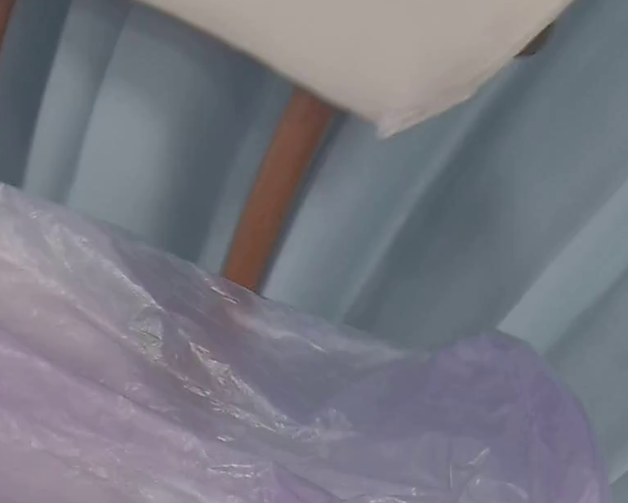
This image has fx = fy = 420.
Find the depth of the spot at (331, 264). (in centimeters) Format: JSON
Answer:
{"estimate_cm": 34.5}
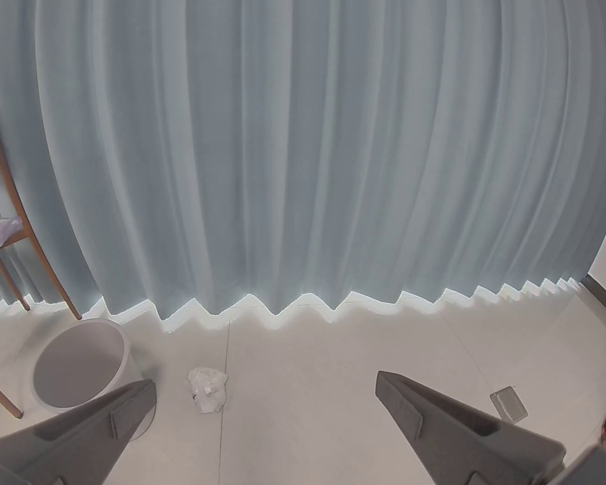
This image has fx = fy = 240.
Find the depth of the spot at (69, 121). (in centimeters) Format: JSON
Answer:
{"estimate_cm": 39.1}
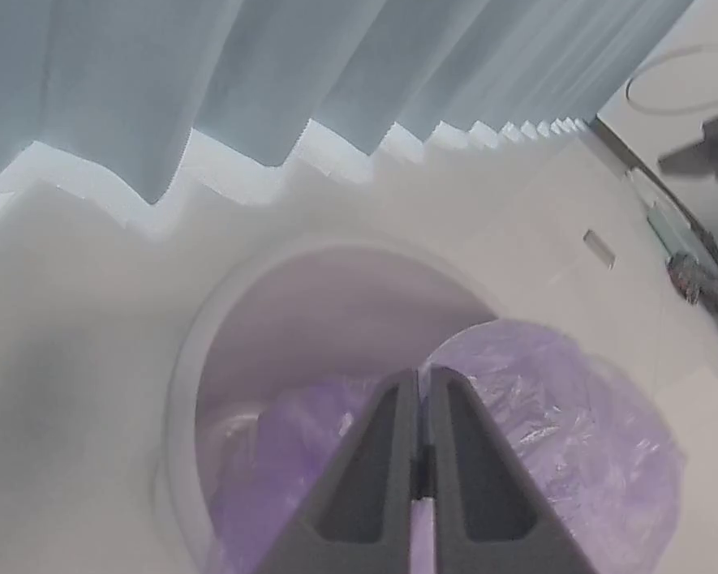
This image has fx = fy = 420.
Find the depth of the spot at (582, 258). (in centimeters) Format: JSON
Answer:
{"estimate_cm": 98.7}
